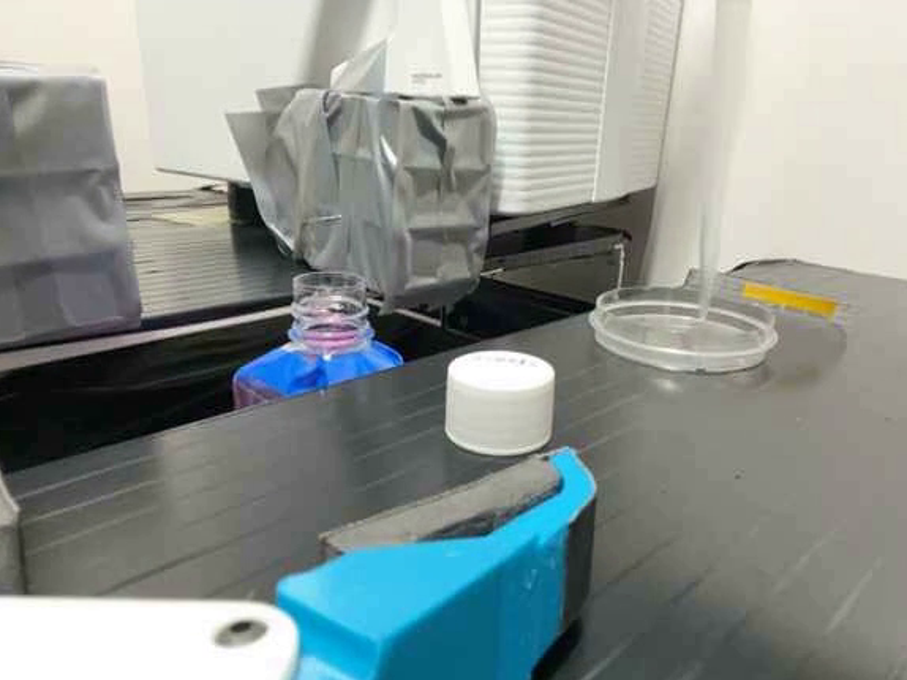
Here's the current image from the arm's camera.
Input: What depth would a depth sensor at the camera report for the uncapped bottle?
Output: 315 mm
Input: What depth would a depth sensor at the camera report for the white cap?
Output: 234 mm
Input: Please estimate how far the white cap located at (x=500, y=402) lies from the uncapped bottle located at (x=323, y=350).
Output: 116 mm
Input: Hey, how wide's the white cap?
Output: 39 mm
